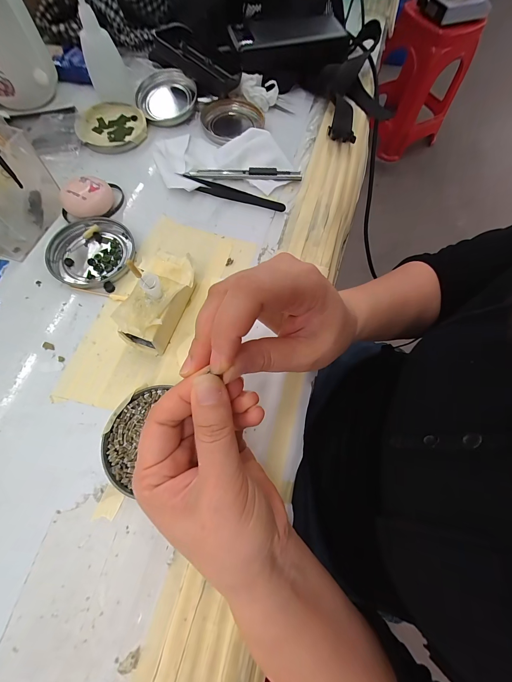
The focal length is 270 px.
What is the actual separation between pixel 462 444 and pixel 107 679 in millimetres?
259

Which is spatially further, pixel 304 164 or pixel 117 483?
pixel 304 164

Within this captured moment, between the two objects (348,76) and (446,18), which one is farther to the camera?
(446,18)

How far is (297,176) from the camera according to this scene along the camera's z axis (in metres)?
0.313

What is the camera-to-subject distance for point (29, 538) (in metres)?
0.190

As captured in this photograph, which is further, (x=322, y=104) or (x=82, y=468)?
(x=322, y=104)

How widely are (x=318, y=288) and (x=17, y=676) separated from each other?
288mm

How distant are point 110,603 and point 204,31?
59.7cm

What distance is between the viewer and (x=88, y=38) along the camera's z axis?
0.994ft

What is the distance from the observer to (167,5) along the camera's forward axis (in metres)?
0.389

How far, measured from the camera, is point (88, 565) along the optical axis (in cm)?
18.3

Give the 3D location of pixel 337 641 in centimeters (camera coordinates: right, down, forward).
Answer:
(4.8, 17.7, 16.0)

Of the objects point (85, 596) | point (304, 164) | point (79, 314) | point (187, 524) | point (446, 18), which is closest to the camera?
point (187, 524)

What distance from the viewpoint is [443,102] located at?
1.425 meters

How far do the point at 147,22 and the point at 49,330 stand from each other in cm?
47.7

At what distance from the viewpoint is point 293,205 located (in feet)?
1.000

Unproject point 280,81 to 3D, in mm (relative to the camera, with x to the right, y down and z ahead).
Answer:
(33, -345, 362)

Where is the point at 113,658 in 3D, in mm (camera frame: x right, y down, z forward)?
(-88, 196, 168)

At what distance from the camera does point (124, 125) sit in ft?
1.115

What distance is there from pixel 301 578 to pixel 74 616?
5.80 inches

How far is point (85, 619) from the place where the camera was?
0.174 metres

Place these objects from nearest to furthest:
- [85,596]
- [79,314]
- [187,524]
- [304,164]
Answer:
1. [187,524]
2. [85,596]
3. [79,314]
4. [304,164]

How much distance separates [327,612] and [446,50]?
1951 millimetres
